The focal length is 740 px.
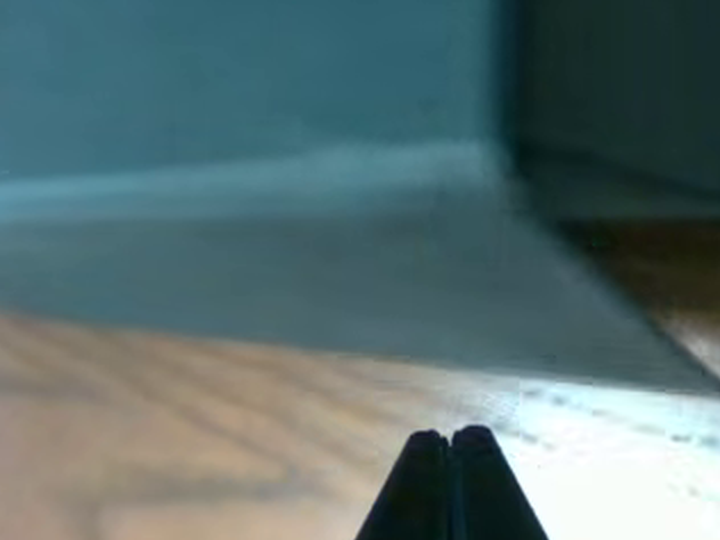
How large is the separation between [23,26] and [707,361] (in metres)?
0.113

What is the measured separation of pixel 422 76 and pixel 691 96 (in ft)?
0.188

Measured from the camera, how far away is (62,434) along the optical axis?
0.833 feet

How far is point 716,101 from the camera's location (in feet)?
0.344

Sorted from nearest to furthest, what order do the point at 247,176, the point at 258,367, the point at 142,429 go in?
the point at 247,176
the point at 258,367
the point at 142,429

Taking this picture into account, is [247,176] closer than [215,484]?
Yes

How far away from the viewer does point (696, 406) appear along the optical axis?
0.406 feet

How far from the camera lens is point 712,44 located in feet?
0.338

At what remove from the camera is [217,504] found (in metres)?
0.205

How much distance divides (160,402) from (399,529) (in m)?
0.163

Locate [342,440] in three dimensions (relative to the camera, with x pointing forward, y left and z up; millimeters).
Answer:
(176, 3, -39)

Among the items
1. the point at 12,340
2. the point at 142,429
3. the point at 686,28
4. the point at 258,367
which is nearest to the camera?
the point at 686,28

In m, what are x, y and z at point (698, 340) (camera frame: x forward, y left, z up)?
(0.123, -0.058, -0.012)

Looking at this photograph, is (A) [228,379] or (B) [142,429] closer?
(A) [228,379]

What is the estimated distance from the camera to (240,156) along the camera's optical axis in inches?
2.63

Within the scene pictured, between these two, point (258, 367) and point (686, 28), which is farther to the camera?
point (258, 367)

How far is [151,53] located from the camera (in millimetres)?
75

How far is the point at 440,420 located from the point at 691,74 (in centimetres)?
9.1

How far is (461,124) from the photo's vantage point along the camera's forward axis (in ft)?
0.173

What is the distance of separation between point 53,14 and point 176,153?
0.095 ft

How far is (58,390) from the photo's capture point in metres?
0.256

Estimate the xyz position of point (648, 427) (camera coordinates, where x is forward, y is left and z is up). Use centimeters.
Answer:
(12.9, -5.2, -2.8)
